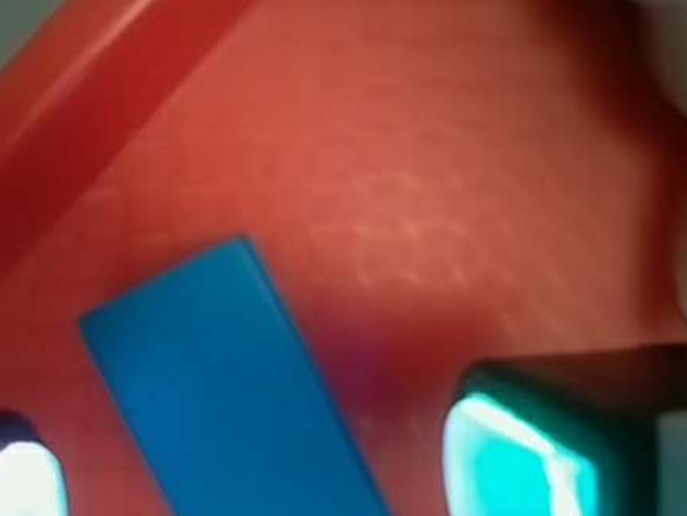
### What is the distance between the surface at [367, 123] and the surface at [476, 270], measured point to point? No need to be exact. Tell me briefly.
Straight-line distance, the surface at [367, 123] to the surface at [476, 270]: 37mm.

### please estimate depth for the surface at [312, 276]
No need to be exact. Use a full sentence.
The surface at [312, 276] has a depth from the camera of 104mm.

### Tell me how far into the scene the surface at [654, 281] sits, measured from the camera. No need to be exact. Use a full sentence.
The range from the camera to the surface at [654, 281] is 115mm.

